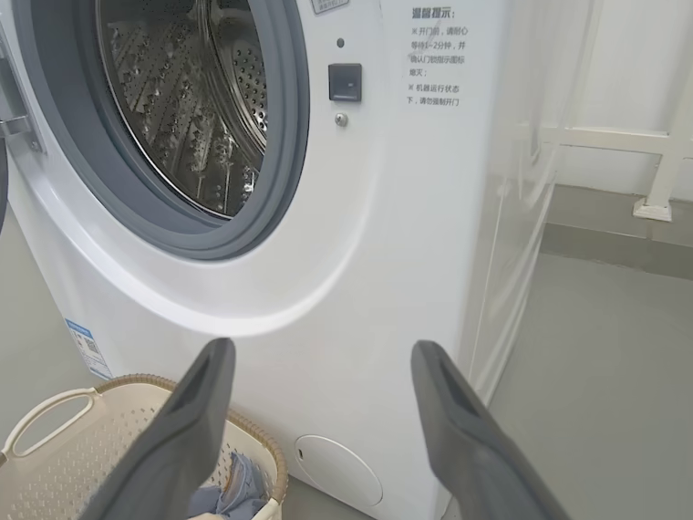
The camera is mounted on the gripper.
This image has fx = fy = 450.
1. How far apart are the spot at (x=179, y=102) and the white railing located at (x=666, y=161) in real space, point to point? Round it.
~100 cm.
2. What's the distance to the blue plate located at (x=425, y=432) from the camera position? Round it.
Blue plate not found.
3. Where in the image do you see the basket, and how far from the camera (in centimetres)?
(x=46, y=491), 46 cm
4. Not the pixel distance, the real one: how far is the spot at (x=470, y=276) from the machine located at (x=365, y=254)? Round it.
~7 cm.
5. Let me know the depth of the spot at (x=161, y=511). Round it.
~6 cm.
